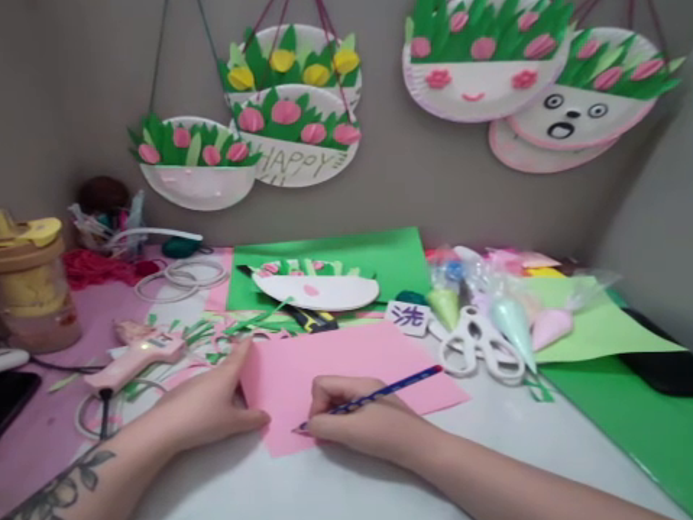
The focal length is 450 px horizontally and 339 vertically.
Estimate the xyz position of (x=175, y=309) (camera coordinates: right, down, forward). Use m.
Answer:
(-0.219, 0.085, 0.560)

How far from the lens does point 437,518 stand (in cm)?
34.3

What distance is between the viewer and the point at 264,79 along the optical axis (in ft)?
1.850

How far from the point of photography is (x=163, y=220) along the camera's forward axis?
704 millimetres

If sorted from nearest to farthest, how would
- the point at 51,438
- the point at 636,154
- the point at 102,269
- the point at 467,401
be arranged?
1. the point at 51,438
2. the point at 467,401
3. the point at 102,269
4. the point at 636,154

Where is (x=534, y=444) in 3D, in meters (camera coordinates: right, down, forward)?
(0.162, 0.215, 0.425)

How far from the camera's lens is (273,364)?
18.98 inches

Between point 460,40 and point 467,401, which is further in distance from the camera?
point 460,40

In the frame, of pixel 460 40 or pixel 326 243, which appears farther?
pixel 326 243

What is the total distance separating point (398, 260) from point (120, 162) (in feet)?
1.473

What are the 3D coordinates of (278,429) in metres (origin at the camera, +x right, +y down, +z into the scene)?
(-0.061, 0.202, 0.404)

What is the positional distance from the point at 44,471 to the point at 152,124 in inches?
21.02

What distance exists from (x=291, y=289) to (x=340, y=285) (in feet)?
0.237

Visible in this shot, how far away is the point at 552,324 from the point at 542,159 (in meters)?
0.302

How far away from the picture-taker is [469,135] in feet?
2.144

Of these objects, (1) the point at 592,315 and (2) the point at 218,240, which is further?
(2) the point at 218,240

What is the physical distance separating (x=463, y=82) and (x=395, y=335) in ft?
1.320

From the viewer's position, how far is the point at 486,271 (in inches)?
25.41

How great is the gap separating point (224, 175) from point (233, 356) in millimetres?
352

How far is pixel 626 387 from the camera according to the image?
20.26 inches

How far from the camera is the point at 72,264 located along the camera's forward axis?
1.926ft

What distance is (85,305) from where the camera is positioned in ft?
1.812

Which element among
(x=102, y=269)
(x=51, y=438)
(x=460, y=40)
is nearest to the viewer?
(x=51, y=438)
